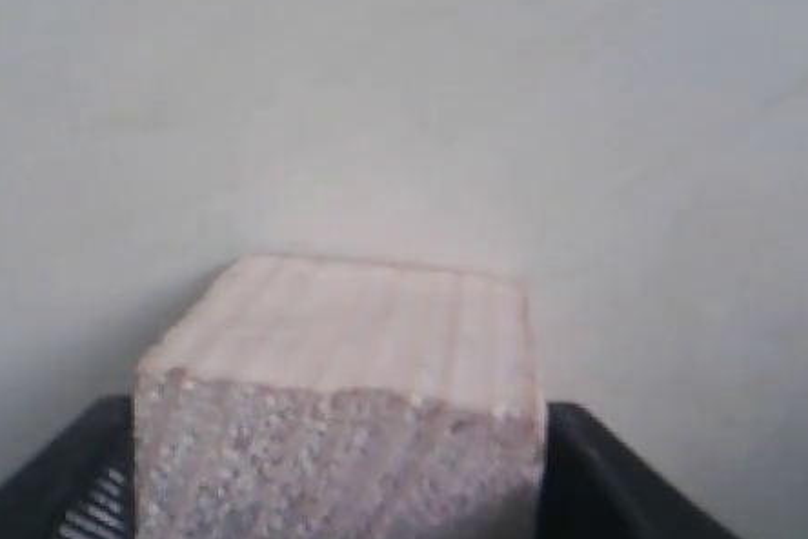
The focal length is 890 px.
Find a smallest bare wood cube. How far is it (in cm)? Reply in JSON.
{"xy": [339, 414], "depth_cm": 9.7}
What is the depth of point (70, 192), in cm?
15.7
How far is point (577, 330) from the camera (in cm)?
14.7
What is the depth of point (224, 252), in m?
0.155
